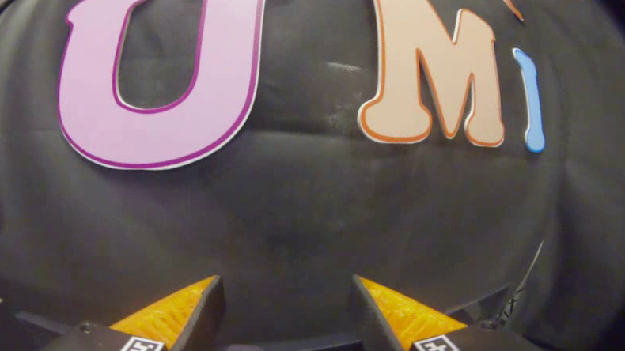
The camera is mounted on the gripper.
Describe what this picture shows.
A wrist or hand-held camera looks at a dark surface with colourful letter cutouts on it, and two yellow-and-black gripper fingers show at the bottom edge.

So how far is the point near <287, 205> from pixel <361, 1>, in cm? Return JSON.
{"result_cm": 32.0}

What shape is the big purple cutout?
It is shaped like a letter U.

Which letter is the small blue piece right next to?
The letter M.

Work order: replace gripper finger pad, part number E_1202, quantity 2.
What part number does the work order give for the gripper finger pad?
The part number is E_1202.

